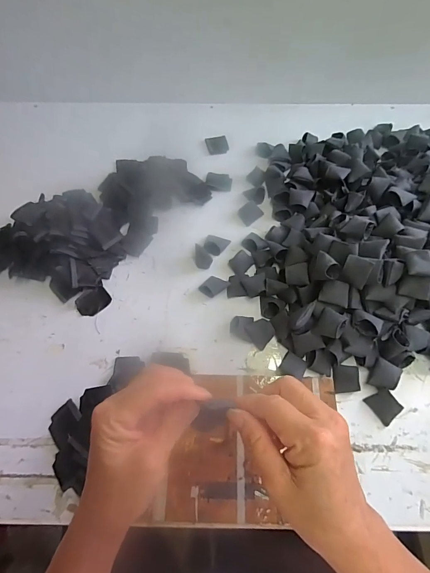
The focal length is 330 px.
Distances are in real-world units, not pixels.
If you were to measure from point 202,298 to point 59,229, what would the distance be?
261 mm

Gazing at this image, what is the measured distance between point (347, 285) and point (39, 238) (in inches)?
18.86

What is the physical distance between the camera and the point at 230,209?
0.66m

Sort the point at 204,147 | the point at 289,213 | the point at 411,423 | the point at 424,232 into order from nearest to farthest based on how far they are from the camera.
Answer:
the point at 411,423 → the point at 424,232 → the point at 289,213 → the point at 204,147

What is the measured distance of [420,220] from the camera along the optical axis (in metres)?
0.56

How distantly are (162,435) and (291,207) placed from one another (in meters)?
0.51

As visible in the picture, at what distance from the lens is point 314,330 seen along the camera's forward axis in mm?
476

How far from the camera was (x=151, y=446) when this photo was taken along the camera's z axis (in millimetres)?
220

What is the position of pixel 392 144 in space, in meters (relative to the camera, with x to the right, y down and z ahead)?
(0.388, -0.311, 0.726)

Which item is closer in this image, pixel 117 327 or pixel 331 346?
pixel 331 346

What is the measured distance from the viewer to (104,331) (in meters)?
0.54

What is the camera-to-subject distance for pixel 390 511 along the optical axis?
416 mm

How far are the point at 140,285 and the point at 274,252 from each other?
9.44 inches

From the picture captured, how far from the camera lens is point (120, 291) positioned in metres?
0.57

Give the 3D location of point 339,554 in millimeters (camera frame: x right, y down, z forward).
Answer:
(75, 161, 199)

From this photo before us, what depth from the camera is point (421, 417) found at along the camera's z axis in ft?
1.54

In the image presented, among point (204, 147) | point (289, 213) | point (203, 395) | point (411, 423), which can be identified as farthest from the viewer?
point (204, 147)

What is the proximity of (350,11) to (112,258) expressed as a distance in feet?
2.44

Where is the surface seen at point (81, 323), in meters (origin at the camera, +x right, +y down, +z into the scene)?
(-0.216, 0.060, 0.540)

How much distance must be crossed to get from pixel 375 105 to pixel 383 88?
0.04 meters

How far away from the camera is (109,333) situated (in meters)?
0.53

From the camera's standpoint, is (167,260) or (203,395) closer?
(203,395)

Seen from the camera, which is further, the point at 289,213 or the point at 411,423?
the point at 289,213
